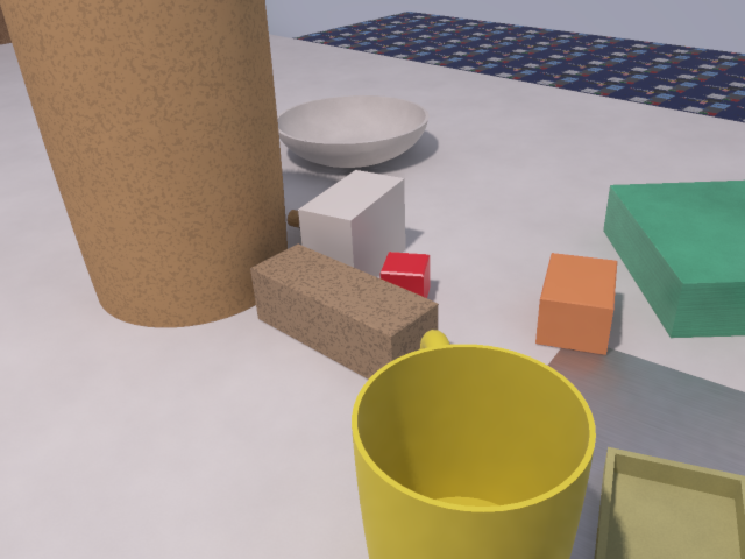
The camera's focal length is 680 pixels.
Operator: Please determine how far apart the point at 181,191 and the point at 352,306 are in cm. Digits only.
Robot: 11.1
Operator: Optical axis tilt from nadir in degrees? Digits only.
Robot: 59
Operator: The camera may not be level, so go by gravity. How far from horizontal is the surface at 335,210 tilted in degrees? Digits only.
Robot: 0
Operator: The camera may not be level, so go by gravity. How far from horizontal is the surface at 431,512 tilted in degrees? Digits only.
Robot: 90
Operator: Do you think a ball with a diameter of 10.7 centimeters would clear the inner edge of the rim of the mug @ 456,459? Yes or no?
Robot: No.
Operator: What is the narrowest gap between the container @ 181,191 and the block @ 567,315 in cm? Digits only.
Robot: 16.6
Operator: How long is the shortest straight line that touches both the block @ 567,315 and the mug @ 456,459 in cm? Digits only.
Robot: 9.2
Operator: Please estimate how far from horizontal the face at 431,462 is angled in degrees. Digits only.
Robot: 86
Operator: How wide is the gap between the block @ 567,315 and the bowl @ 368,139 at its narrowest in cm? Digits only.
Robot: 21.8
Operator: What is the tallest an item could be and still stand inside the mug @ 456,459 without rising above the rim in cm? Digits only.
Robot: 7.4
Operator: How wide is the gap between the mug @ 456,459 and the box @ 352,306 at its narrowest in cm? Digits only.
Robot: 3.4
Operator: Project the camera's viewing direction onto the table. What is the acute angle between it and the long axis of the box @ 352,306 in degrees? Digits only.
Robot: 46
